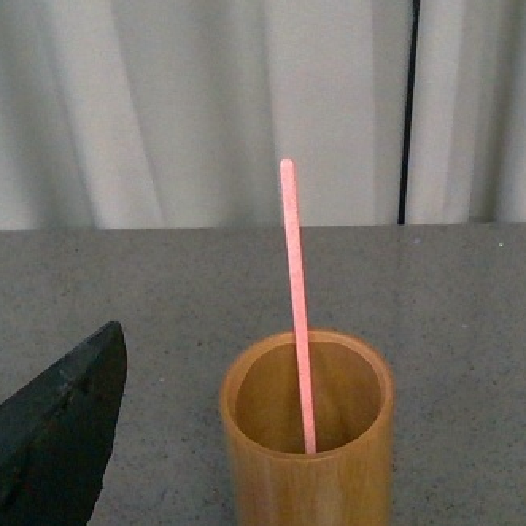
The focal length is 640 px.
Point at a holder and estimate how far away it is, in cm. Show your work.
Location: (307, 475)
Endpoints: (229, 450), (391, 450)
Size in pixels = 391 − 229 = 162 px
True size ≈ 7.1 cm
Distance = focal length × true size ÷ size in pixels = 640 × 7.1 ÷ 162 = 28.0 cm
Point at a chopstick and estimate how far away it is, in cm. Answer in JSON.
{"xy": [294, 285], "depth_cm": 31.0}
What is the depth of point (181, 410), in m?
0.45
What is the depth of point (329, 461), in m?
0.26
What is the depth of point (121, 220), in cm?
65.9
